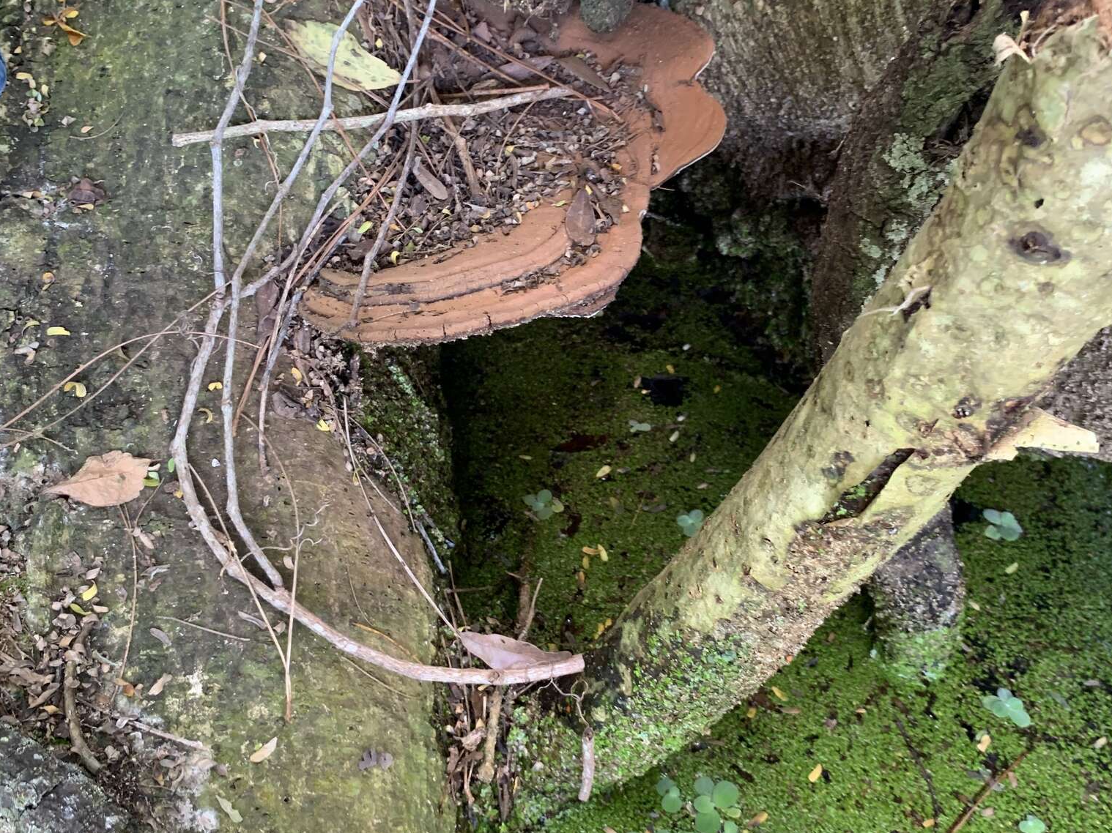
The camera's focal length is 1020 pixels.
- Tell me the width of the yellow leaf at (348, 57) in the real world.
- approx. 2.7 cm
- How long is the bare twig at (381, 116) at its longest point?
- approx. 22.7 cm
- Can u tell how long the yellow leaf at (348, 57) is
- approx. 6.9 cm
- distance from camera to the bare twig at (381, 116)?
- approx. 56.8 cm
